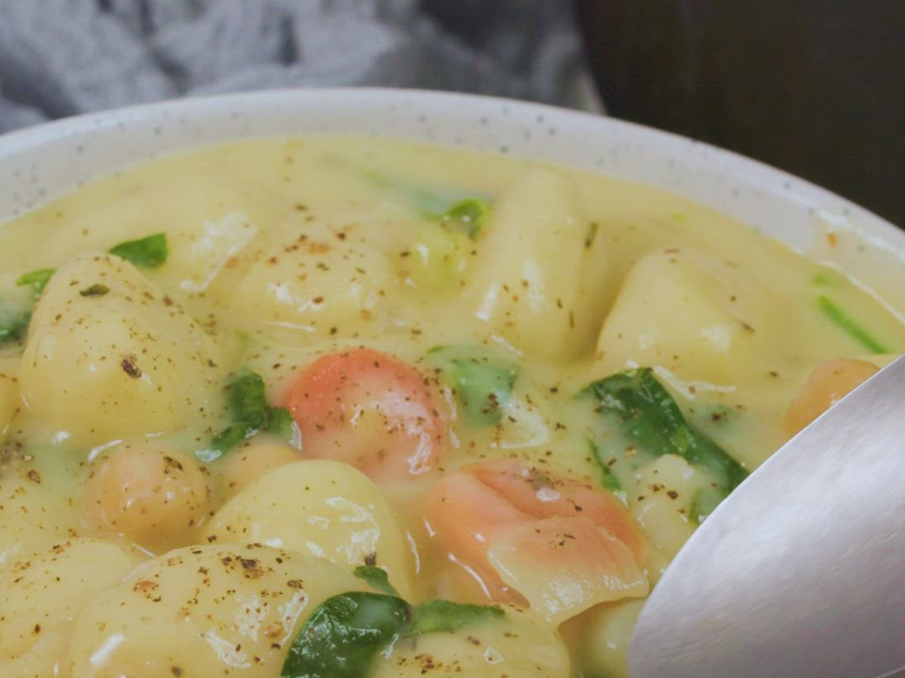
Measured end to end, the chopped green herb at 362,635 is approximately 2.0 centimeters.
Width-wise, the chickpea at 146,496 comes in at 0.9 centimeters.
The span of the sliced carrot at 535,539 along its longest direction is 2.2 centimeters.
